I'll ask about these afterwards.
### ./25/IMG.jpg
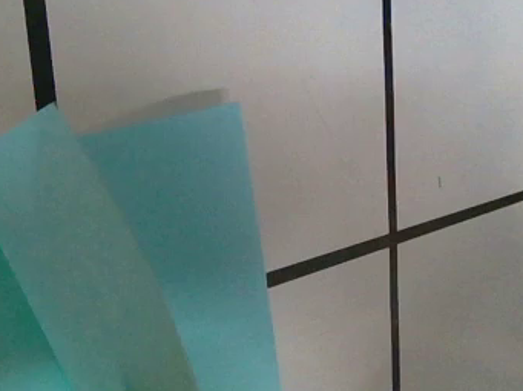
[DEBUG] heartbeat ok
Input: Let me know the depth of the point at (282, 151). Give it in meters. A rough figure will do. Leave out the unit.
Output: 0.15
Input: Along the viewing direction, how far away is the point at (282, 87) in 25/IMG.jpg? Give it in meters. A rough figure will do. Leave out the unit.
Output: 0.14
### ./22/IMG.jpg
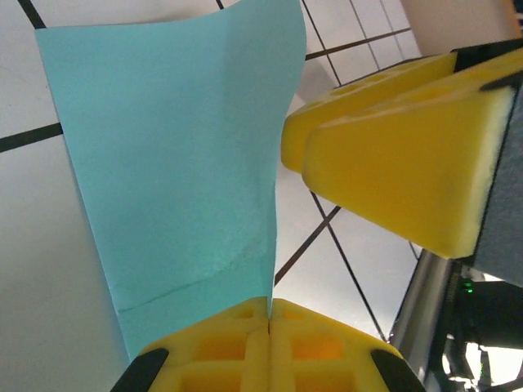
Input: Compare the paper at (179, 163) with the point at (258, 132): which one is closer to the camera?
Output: paper at (179, 163)
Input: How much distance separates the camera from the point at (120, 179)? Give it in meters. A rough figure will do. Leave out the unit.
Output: 0.12
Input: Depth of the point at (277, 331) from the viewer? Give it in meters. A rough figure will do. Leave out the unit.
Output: 0.07
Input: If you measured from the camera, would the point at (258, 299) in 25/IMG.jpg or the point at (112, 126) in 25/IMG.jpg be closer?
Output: point at (112, 126) in 25/IMG.jpg
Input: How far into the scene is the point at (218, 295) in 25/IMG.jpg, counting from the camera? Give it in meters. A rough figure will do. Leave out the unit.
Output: 0.14
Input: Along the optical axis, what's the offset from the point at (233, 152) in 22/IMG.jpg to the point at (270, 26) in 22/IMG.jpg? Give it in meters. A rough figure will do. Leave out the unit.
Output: 0.05
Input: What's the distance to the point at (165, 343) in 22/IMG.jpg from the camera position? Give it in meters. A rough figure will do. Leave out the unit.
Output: 0.07
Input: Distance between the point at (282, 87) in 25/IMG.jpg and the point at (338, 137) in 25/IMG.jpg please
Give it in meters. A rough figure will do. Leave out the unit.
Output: 0.02
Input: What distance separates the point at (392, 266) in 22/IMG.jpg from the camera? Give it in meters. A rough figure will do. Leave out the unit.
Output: 0.26
